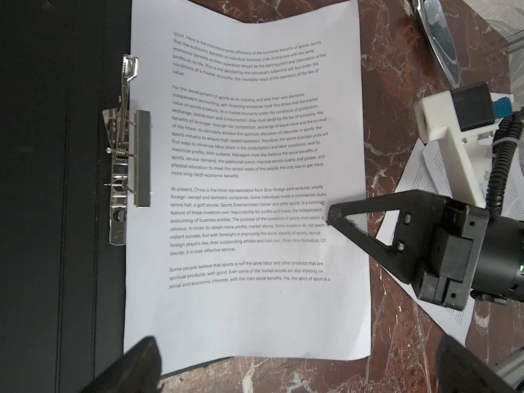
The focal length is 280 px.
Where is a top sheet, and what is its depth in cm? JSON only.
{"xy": [245, 159], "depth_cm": 28.0}
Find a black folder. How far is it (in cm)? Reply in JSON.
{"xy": [8, 159], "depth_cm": 18.5}
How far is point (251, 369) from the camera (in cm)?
27.3
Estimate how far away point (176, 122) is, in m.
0.246
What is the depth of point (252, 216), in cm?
28.0
